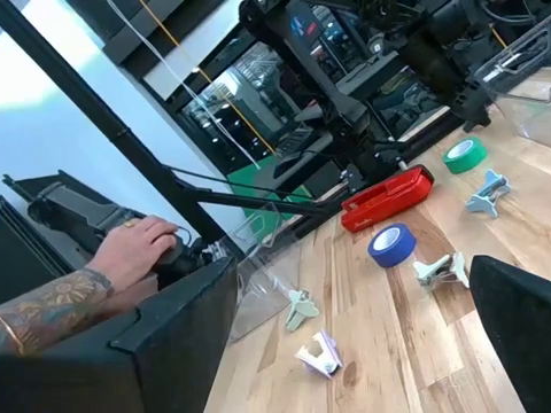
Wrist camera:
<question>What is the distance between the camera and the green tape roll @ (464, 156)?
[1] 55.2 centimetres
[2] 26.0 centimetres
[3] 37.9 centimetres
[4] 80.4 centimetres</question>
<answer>1</answer>
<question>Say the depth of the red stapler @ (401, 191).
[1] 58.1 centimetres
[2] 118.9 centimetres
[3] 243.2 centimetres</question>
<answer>1</answer>
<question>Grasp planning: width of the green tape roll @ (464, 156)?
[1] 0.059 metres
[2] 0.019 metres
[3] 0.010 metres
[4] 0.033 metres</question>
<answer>1</answer>
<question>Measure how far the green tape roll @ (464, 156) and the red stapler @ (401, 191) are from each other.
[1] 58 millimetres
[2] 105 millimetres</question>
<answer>2</answer>
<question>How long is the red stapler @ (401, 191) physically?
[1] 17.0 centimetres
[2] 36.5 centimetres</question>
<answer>1</answer>
